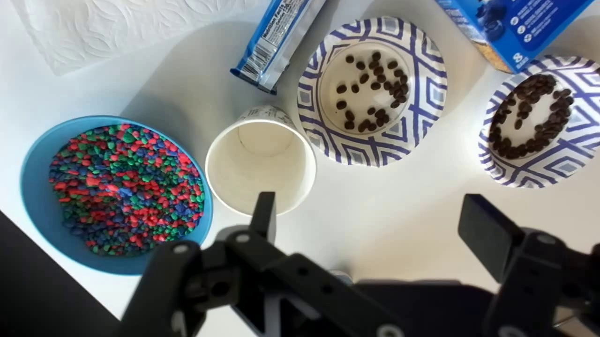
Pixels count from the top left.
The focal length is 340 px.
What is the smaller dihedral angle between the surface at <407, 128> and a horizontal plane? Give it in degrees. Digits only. 65
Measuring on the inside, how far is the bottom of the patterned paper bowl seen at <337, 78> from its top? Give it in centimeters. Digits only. 3.5
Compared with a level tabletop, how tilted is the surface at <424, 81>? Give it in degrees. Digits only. 64
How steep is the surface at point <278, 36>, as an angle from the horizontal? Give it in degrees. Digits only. 21
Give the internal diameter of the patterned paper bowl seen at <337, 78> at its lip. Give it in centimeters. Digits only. 13.4
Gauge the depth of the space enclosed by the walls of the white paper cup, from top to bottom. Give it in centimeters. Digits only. 10.8
